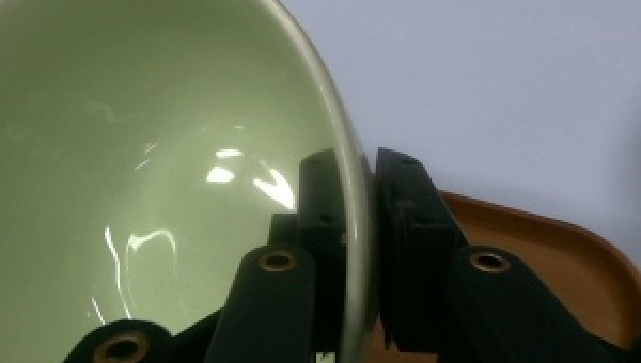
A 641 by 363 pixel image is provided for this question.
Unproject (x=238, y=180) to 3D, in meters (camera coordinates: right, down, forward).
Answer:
(-0.030, 0.000, 0.170)

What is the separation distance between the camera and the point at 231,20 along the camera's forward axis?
0.127 metres

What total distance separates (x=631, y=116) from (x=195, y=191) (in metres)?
0.201

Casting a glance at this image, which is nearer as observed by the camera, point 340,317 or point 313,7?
point 340,317

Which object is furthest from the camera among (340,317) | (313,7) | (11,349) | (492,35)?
(313,7)

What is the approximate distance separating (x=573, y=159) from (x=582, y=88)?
0.145 ft

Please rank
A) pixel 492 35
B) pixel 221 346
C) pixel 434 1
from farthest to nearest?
1. pixel 434 1
2. pixel 492 35
3. pixel 221 346

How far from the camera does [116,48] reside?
0.157 metres

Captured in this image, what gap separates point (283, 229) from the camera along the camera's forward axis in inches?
3.47

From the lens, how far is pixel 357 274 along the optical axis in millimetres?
77

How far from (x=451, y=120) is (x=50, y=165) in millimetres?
189

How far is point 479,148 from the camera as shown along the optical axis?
0.233 meters

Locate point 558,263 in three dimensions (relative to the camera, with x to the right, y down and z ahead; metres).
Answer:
(0.095, 0.033, 0.188)

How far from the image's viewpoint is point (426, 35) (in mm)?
289

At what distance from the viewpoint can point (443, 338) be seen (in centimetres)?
7.5

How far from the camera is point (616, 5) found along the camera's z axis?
25.7cm

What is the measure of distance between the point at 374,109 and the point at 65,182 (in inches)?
6.45

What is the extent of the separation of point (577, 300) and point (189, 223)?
0.150 meters

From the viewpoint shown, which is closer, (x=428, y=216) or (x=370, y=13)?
(x=428, y=216)

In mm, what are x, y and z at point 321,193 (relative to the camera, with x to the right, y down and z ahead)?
(0, 2, 89)

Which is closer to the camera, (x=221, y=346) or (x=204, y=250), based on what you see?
(x=221, y=346)

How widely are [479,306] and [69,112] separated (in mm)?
160

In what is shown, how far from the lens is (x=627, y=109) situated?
22.1 cm
